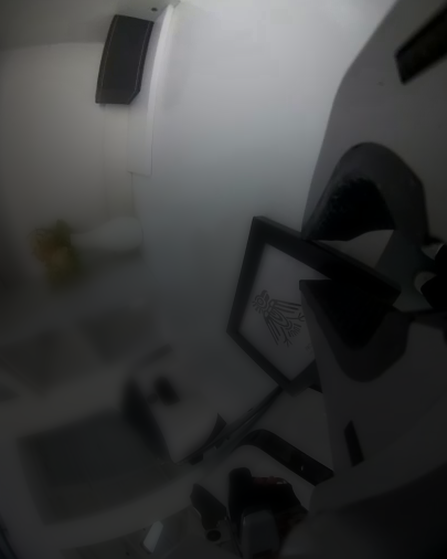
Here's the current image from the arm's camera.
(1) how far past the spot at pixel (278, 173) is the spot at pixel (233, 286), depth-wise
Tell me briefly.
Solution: The spot at pixel (233, 286) is 9.2 cm farther back.
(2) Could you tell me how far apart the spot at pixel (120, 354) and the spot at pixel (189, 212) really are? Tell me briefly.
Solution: Close to 56.4 cm.
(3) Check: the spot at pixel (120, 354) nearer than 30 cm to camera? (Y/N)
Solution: N.
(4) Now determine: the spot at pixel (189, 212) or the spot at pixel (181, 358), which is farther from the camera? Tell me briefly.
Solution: The spot at pixel (181, 358).
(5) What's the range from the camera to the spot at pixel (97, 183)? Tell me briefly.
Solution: 36.1 cm or so.
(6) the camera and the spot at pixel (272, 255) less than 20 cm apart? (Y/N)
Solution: Y.
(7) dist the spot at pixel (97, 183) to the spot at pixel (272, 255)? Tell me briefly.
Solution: Estimated: 52.8 cm.
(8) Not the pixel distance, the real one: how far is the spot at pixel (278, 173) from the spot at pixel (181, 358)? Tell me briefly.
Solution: About 60.1 cm.
